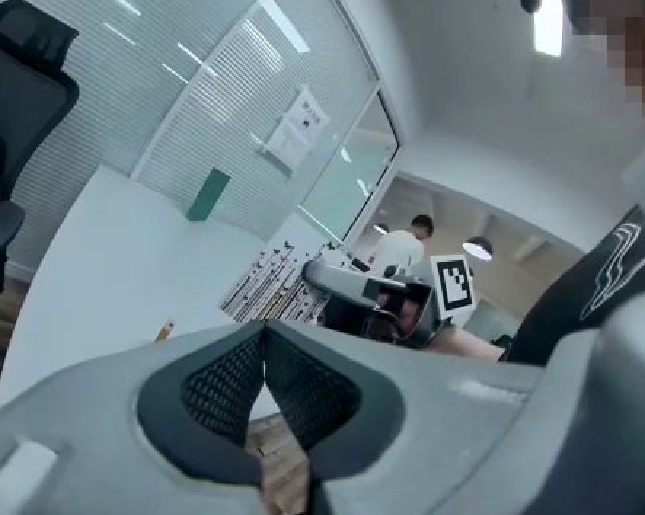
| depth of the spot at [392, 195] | 534.5 centimeters |
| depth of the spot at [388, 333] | 25.3 centimeters |
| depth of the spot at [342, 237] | 234.9 centimeters |
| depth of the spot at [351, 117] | 151.0 centimeters |
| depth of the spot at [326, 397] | 7.9 centimeters |
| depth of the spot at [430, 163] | 228.9 centimeters |
